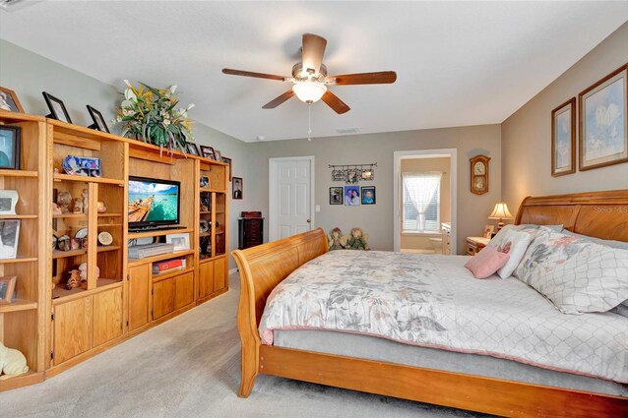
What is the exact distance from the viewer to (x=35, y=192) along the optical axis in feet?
6.41

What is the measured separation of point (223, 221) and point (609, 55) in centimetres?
424

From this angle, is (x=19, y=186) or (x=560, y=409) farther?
(x=19, y=186)

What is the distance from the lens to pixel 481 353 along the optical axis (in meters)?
1.42

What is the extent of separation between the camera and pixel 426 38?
2.11 meters

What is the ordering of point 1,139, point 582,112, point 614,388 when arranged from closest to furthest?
1. point 614,388
2. point 1,139
3. point 582,112

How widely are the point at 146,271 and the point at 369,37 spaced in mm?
2896

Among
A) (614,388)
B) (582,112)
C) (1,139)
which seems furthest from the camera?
(582,112)

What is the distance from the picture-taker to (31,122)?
1963mm

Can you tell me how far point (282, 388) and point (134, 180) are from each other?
95.0 inches

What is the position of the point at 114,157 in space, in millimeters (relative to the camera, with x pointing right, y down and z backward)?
(-1822, -468, -2540)

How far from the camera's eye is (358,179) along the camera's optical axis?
16.4 feet

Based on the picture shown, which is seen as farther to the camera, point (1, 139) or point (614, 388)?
point (1, 139)

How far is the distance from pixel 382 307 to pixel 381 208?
3.46 metres

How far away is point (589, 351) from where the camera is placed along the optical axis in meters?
1.28

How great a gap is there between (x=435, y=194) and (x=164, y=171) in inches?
227

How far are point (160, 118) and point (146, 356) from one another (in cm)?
218

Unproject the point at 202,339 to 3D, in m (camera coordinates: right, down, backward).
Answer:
(-1.02, 1.19, -2.52)

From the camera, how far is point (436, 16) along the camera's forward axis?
186 centimetres

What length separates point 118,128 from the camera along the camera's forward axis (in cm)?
299

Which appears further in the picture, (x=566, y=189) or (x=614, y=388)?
(x=566, y=189)

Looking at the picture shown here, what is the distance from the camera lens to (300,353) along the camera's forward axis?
1.69 meters

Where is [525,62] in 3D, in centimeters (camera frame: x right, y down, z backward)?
(186, -129, -245)
